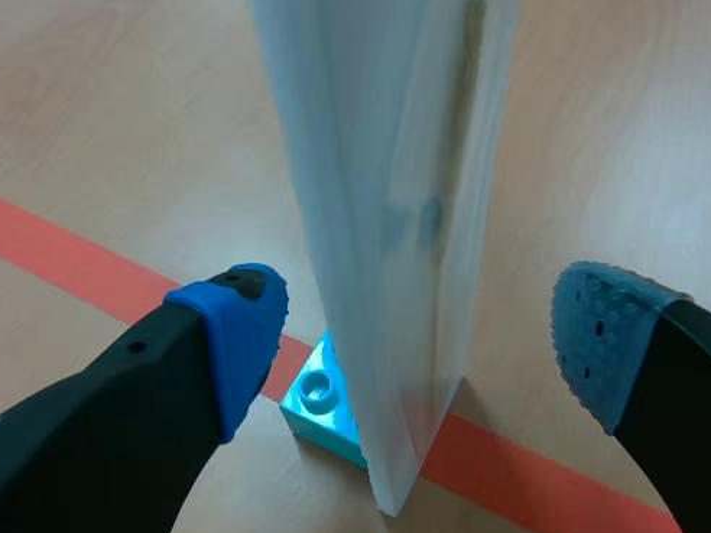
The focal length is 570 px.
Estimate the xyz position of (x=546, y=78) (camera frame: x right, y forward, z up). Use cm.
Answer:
(7.7, 22.4, 7.5)

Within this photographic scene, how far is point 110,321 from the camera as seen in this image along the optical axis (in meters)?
0.180

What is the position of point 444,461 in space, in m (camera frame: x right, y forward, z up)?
(0.024, 0.150, -0.052)

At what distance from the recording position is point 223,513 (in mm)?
147

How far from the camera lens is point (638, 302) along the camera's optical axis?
9.9 centimetres

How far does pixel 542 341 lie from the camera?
166 millimetres

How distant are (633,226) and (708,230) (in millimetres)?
24

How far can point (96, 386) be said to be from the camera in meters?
0.081

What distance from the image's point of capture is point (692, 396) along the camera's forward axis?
0.088m

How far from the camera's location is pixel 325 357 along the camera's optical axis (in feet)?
0.486

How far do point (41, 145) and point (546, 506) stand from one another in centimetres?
21.7

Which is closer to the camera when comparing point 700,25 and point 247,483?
point 247,483

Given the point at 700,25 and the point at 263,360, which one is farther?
the point at 700,25

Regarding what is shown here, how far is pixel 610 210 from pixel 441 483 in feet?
0.350

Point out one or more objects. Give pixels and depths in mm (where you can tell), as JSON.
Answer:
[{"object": "studded cyan brick", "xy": [318, 403], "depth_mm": 140}, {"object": "card", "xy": [370, 123]}]

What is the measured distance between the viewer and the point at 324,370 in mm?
146

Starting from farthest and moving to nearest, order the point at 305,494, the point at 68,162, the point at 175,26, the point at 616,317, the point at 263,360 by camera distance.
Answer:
the point at 175,26, the point at 68,162, the point at 305,494, the point at 263,360, the point at 616,317
